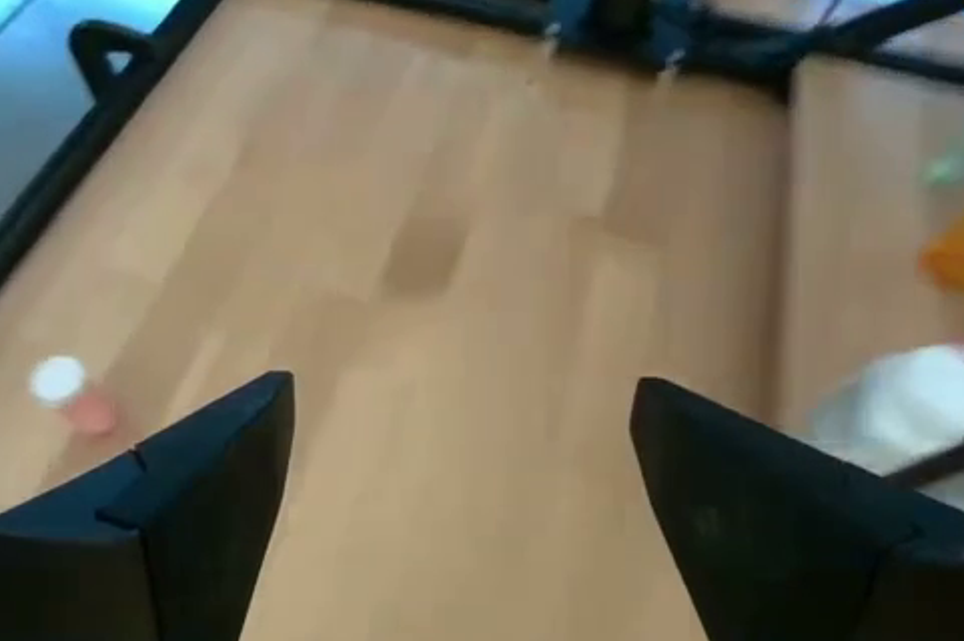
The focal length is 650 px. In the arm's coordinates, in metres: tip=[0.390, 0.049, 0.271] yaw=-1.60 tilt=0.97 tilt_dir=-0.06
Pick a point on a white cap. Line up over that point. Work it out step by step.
White cap: pixel (61, 371)
Spot straight below the gripper: (400, 639)
Gap right in the image ≈ -0.183 m
Gap up in the image ≈ 0.116 m
Image right, in the arm's axes = (cos(yaw), sin(yaw)) = (cos(-1.60), sin(-1.60)) = (-0.029, -1.000)
Image up, in the arm's axes = (-sin(yaw), cos(yaw)) = (1.000, -0.029)
Move = gap right · image right + gap up · image up = -0.183 · (-0.029, -1.000) + 0.116 · (1.000, -0.029) = (0.121, 0.180) m
New position = tip + move = (0.390, 0.049) + (0.121, 0.180) = (0.511, 0.229) m
Distance to move = √(0.121² + 0.180²) = 0.217 m
Lined up already (within 0.02 m)? 0.217 ≥ 0.02, so no
